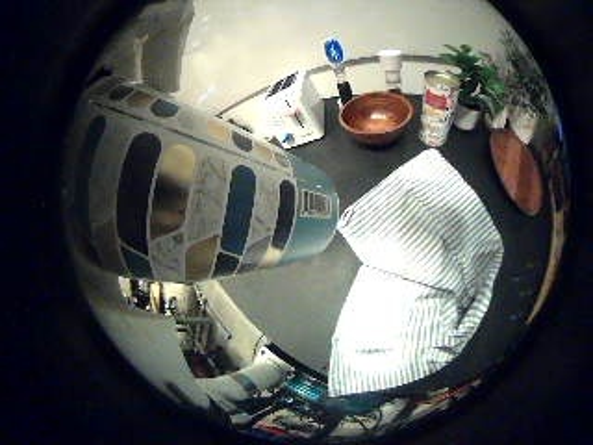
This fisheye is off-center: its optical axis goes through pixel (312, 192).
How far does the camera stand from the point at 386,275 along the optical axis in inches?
8.14

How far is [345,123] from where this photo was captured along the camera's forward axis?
341 mm

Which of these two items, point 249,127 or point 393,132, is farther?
point 249,127

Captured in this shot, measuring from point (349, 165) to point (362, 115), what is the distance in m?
0.167

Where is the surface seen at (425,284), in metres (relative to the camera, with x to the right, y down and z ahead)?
(0.193, 0.169, 0.171)

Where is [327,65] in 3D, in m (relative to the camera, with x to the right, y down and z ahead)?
(0.049, -0.554, 0.494)

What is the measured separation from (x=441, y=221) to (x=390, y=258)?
5.02 inches

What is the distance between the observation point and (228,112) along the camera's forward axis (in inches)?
38.84

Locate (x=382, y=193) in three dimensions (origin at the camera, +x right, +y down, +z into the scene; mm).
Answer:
(144, 10, 282)

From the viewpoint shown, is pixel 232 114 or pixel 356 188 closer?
pixel 356 188

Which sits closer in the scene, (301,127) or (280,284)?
(280,284)

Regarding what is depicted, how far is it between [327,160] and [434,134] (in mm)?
298

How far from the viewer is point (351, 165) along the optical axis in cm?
36.3

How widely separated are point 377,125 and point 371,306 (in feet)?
1.466

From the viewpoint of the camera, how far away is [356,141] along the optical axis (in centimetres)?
39.4

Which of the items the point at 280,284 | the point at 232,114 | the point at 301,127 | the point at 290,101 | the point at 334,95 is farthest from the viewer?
the point at 232,114

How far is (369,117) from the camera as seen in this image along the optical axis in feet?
1.243

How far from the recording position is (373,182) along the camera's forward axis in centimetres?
31.7

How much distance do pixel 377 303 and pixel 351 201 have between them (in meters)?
0.220

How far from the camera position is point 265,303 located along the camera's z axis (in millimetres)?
279

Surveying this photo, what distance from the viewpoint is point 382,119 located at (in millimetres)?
363

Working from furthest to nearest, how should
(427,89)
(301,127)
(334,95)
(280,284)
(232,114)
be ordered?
(232,114), (334,95), (301,127), (280,284), (427,89)

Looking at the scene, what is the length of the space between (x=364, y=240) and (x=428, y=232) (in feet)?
0.427
